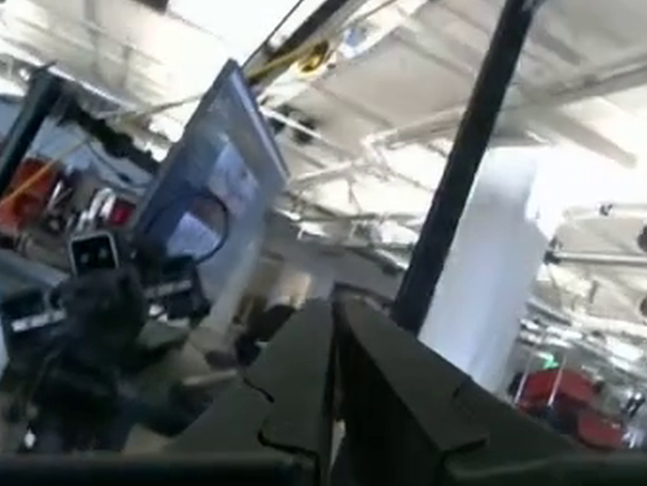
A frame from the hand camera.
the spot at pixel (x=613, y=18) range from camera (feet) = 9
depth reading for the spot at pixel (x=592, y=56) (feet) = 9
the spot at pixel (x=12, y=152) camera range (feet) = 4
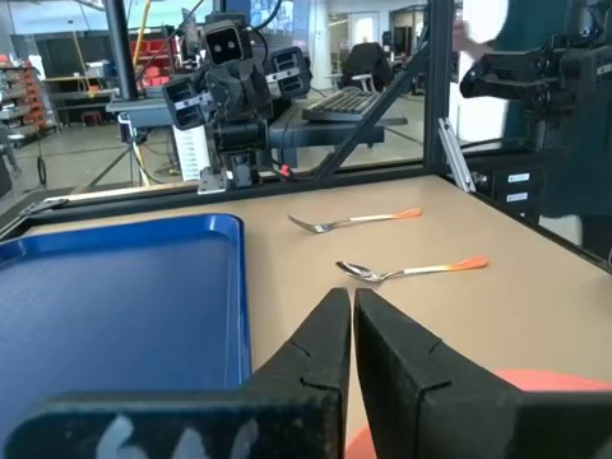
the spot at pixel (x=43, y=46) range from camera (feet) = 16
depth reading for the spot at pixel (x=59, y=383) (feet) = 1
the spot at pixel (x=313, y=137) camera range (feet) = 4
